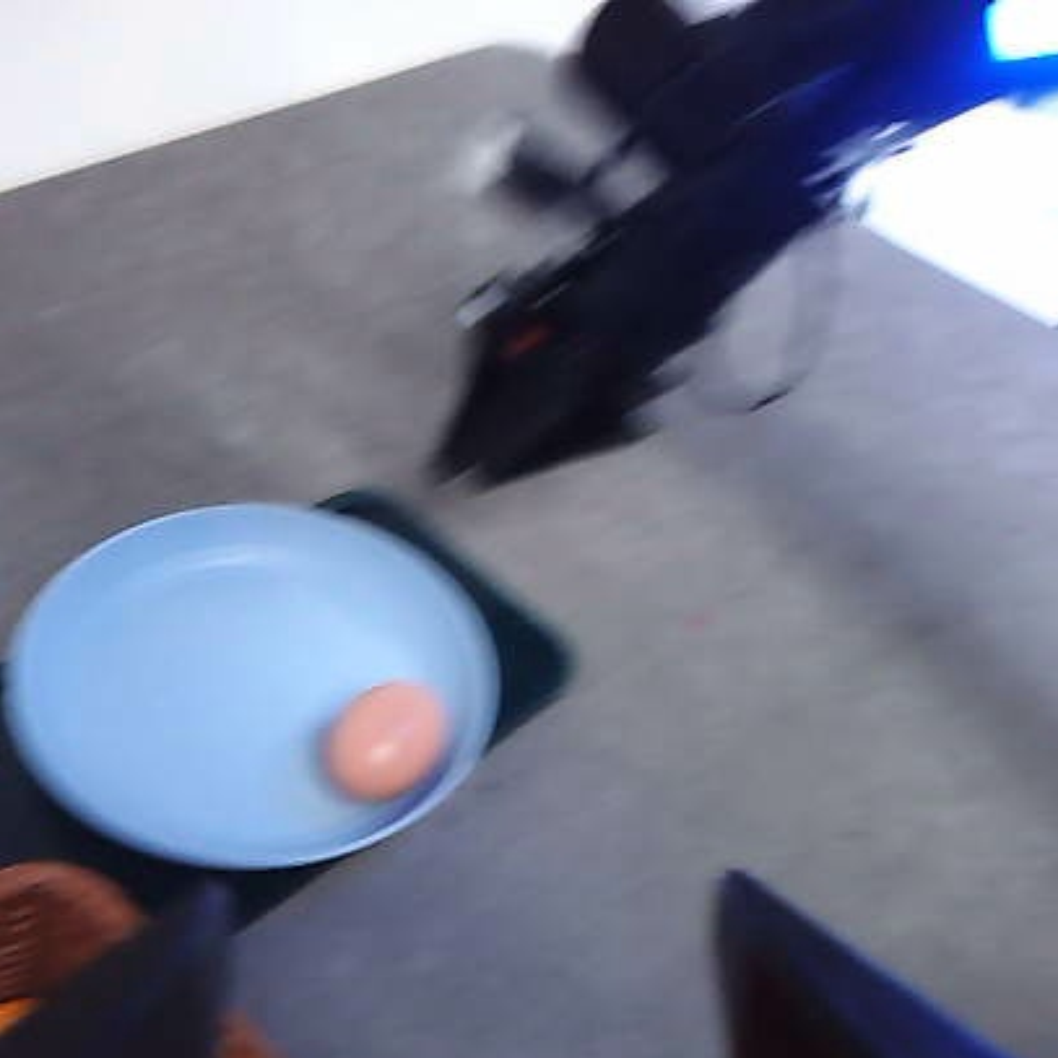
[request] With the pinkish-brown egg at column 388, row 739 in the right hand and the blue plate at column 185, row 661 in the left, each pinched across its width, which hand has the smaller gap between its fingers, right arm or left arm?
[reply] right arm
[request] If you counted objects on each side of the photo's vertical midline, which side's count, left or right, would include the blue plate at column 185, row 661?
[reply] left
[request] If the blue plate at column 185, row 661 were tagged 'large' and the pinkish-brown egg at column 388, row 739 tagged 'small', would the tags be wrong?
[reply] no
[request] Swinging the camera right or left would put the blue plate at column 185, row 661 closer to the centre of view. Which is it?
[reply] left
